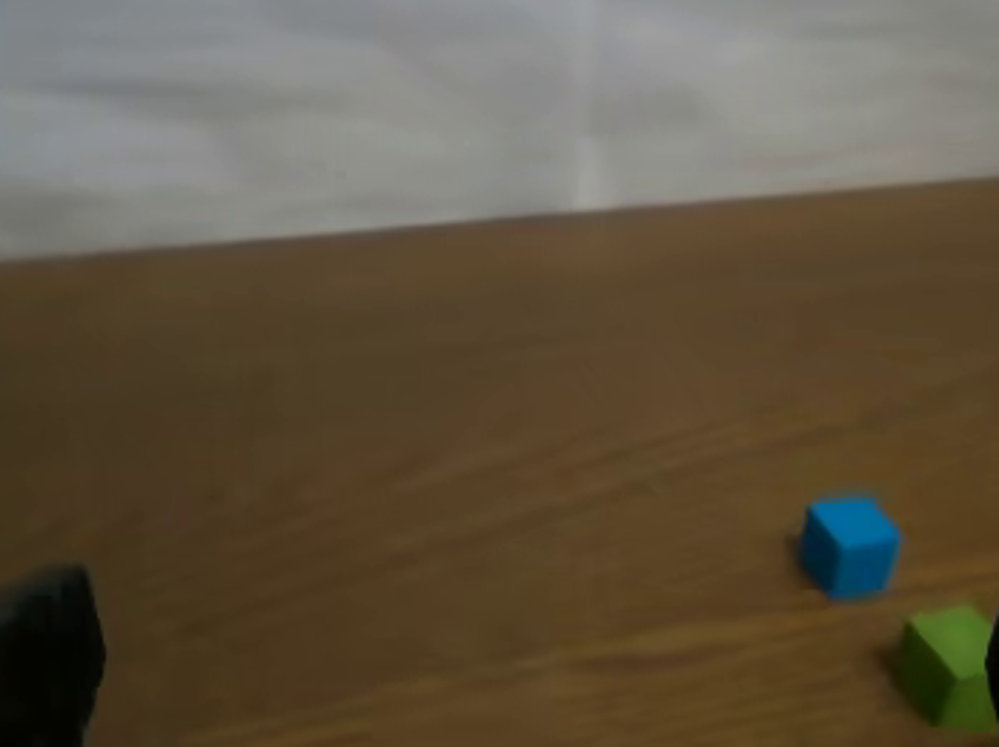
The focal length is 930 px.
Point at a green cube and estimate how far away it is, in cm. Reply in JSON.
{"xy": [940, 662], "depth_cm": 30.8}
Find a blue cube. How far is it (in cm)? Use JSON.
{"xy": [851, 533], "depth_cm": 35.7}
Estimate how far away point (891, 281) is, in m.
0.613
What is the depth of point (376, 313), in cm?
54.7
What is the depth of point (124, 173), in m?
0.589
